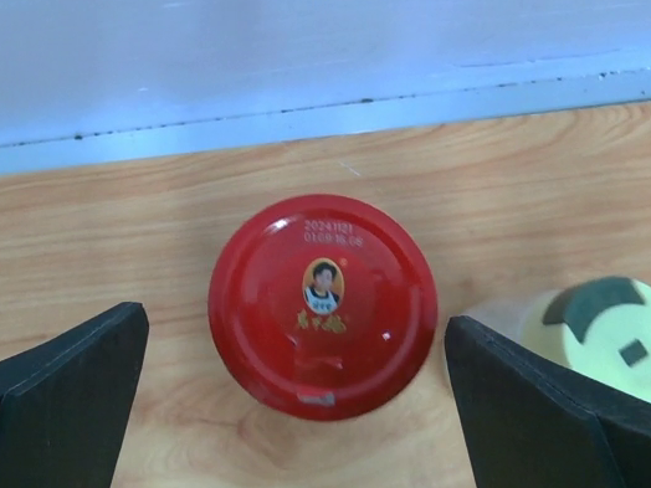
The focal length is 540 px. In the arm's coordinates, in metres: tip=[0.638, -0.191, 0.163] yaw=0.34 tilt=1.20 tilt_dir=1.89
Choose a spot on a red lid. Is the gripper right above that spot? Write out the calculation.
Red lid: at (321, 299)
Going straight down, the gripper lands at: (294, 321)
Gap right in the picture ≈ 0.007 m
Gap up in the picture ≈ 0.005 m
Picture right, in the arm's axes = (cos(yaw), sin(yaw)) = (cos(0.34), sin(0.34)) = (0.943, 0.333)
Picture up, in the arm's axes = (-sin(yaw), cos(yaw)) = (-0.333, 0.943)
Move = gap right * picture right + gap up * picture up = 0.007 * (0.943, 0.333) + 0.005 * (-0.333, 0.943) = (0.005, 0.007) m
Goal = tip + move = (0.638, -0.191) + (0.005, 0.007) = (0.643, -0.184) m
Distance to move = sqrt(0.005^2 + 0.007^2) = 0.009 m
Lined up (within 0.02 m)? 0.009 < 0.02, so yes
